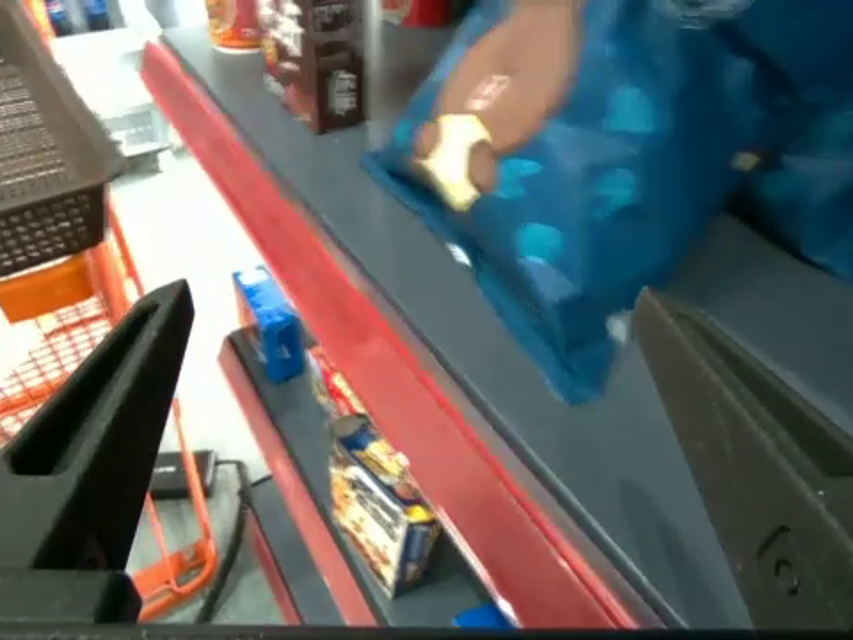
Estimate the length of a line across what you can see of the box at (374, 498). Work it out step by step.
Physical size ≈ 17.1 cm
Endpoints: (334, 422), (417, 579)
Apparent size = √((417 - 334)² + (579 - 422)²) = 178 px
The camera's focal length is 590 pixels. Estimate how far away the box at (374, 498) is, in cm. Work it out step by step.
Depth = focal length × physical size / apparent size = 590 × 17.1 / 178 = 56.7 cm
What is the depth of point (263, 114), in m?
0.435
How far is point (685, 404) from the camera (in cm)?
10.5
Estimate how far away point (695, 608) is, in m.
0.190
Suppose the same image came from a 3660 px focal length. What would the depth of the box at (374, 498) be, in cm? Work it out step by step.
Depth = focal length × physical size / apparent size = 3660 × 17.1 / 178 = 351.6 cm
